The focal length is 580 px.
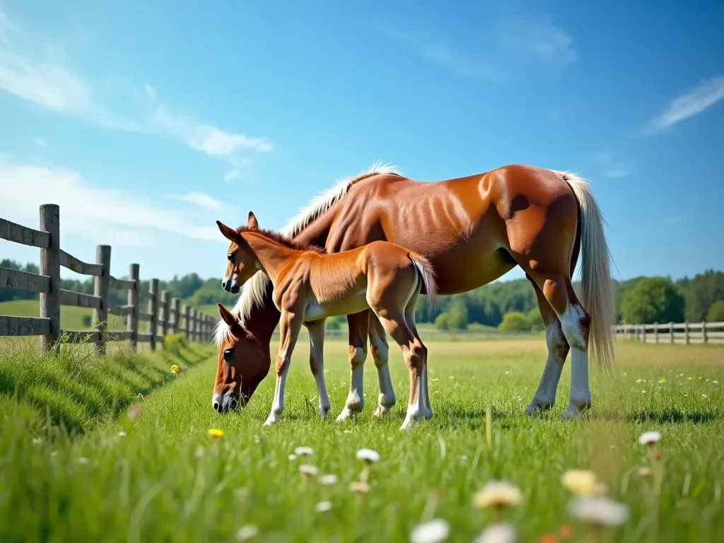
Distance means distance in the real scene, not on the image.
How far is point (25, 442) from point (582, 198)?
5212mm

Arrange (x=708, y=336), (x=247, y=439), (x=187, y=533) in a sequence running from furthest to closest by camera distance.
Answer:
(x=708, y=336)
(x=247, y=439)
(x=187, y=533)

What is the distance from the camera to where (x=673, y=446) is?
12.0 feet

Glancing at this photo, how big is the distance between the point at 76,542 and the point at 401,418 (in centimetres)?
382

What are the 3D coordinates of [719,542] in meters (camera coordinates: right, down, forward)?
(0.99, 0.75, 1.59)

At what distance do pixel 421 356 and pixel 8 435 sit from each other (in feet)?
9.67

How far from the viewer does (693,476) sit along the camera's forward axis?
255cm

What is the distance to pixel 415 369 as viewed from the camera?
4633 mm

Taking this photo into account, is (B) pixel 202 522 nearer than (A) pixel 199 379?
Yes

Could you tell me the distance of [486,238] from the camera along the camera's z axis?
18.6 feet

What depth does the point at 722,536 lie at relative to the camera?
5.34 feet

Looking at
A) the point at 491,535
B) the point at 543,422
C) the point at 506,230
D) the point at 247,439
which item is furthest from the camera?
the point at 506,230

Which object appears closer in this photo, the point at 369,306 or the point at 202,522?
the point at 202,522

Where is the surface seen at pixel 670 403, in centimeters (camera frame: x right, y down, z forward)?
(344, 147, 643)

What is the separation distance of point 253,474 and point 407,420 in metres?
2.22

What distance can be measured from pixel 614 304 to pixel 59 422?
5296 mm

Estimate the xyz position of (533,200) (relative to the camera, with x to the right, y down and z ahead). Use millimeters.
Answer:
(1651, -684, 5559)

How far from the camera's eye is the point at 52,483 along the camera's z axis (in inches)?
80.1

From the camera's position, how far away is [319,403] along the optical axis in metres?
5.41

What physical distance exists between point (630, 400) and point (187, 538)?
593 cm

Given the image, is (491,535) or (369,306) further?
(369,306)

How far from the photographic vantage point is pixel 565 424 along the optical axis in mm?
4562

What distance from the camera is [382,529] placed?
1678mm
